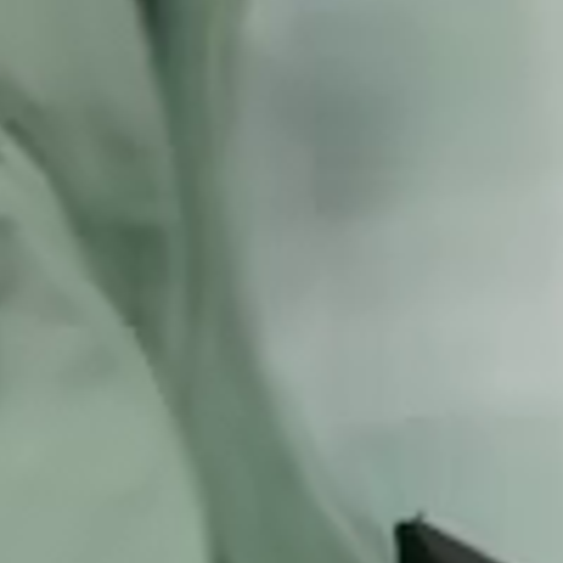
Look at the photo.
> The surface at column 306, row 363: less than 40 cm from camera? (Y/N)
Y
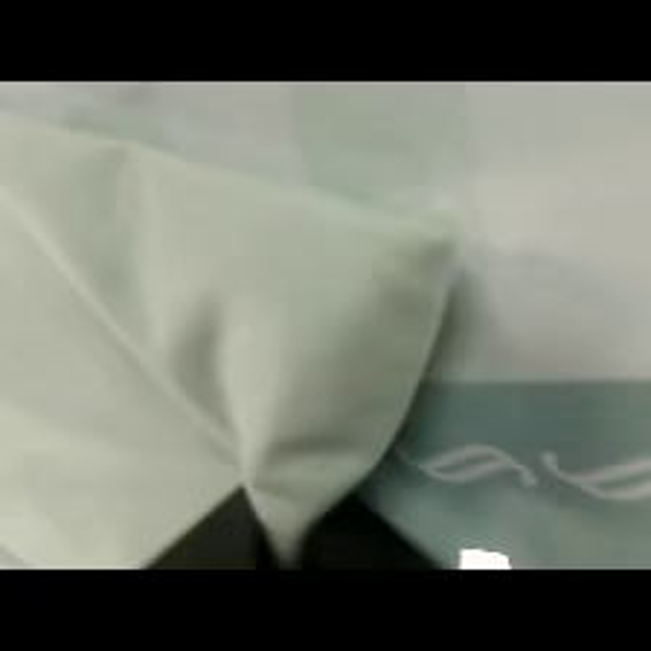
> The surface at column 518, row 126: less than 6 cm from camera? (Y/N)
N
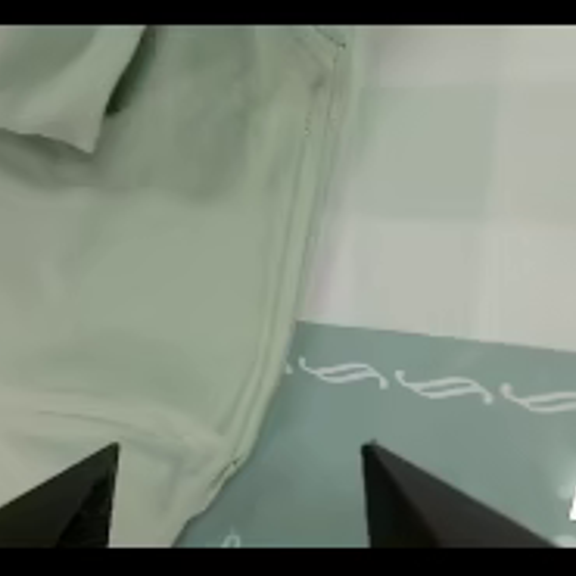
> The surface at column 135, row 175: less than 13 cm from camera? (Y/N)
N
